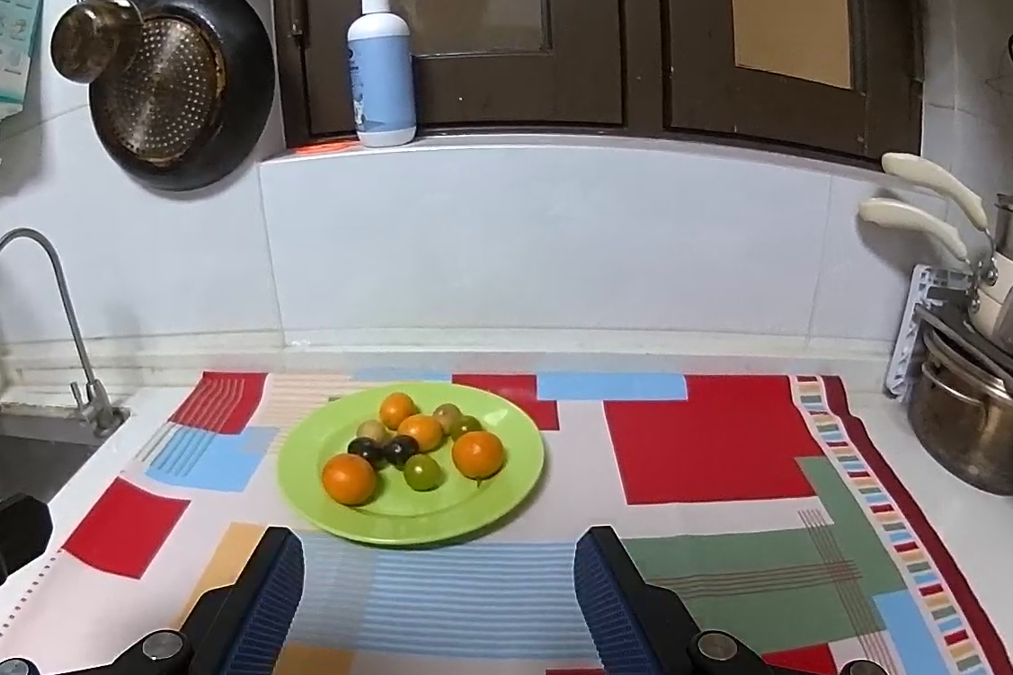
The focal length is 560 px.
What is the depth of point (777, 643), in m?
0.268
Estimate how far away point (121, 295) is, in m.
0.587
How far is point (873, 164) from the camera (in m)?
0.457
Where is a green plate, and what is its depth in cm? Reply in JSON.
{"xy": [403, 517], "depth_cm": 39.2}
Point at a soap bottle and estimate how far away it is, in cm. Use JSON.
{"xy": [383, 95], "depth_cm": 46.0}
